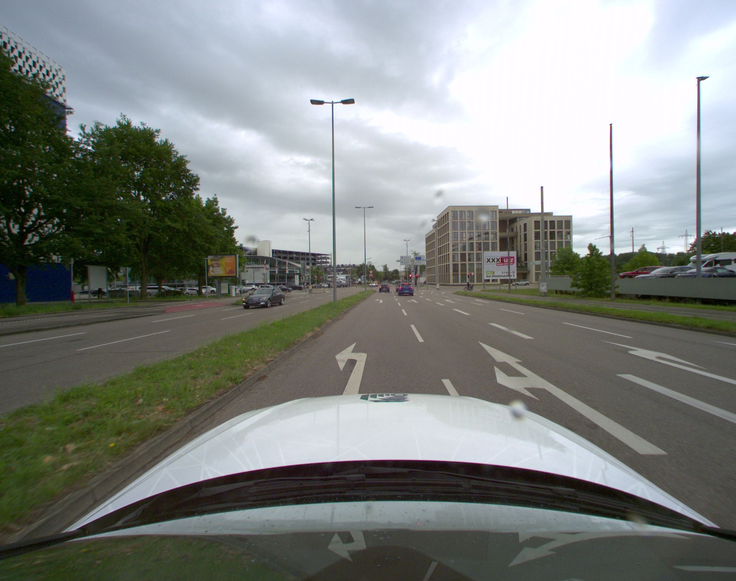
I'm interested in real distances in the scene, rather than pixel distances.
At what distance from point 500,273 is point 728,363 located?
137 ft

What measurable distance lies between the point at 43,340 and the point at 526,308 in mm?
20599

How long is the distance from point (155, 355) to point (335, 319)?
6.18 meters

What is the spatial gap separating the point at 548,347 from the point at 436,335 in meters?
2.82

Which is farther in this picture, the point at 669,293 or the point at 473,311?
the point at 669,293

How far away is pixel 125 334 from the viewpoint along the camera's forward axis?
10256mm

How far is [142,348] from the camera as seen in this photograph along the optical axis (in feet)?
24.0

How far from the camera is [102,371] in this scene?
17.1 feet

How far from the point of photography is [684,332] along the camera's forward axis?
8153 mm

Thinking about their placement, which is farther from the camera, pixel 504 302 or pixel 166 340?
pixel 504 302

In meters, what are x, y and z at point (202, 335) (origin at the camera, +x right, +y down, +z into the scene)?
(-4.95, 1.33, 9.02)

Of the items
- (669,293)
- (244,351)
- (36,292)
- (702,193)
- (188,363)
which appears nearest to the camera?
(188,363)

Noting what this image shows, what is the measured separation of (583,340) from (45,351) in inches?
522

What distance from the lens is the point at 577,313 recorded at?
13.5 m

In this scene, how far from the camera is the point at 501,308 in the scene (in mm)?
16787

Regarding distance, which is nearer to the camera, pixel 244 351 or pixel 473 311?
pixel 244 351

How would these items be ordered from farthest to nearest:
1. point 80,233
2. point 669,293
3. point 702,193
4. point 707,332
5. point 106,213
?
point 80,233 → point 106,213 → point 669,293 → point 702,193 → point 707,332

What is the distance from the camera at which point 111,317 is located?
57.1 feet

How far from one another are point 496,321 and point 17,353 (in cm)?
1405

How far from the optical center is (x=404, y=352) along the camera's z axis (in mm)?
6379

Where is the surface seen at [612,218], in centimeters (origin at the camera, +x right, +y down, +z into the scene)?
(1570, -452, 1787)

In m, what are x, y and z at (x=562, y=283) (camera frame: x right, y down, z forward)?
(21.74, -0.82, 31.52)

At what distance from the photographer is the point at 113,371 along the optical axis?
5.24 meters
